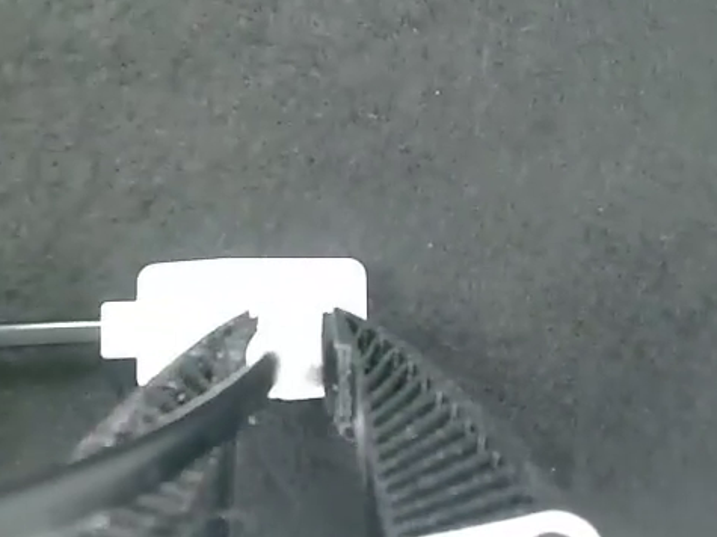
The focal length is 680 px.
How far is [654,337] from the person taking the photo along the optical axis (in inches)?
7.40

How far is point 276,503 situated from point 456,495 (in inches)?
3.36

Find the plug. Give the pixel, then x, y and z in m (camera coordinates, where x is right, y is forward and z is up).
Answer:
(248, 300), at (-0.022, 0.135, -0.006)

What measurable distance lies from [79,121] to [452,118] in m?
0.090

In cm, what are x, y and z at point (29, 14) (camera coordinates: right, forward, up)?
(-7.4, 15.0, 5.7)

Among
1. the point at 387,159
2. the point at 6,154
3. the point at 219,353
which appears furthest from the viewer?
the point at 387,159

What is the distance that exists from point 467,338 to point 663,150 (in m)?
0.077

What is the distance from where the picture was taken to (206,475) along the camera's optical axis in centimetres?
9.0

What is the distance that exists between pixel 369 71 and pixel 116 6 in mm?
61

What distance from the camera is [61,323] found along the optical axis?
151mm

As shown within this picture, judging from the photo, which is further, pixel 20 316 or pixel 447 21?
pixel 447 21

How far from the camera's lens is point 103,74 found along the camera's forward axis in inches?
6.06

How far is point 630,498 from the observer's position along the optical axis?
185 millimetres

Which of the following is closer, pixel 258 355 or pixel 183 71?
pixel 258 355

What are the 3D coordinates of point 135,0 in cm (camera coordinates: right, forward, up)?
(-5.2, 15.6, 6.2)

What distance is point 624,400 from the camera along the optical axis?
185 mm

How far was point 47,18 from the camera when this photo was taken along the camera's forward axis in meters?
0.151

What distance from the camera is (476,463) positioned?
0.092m
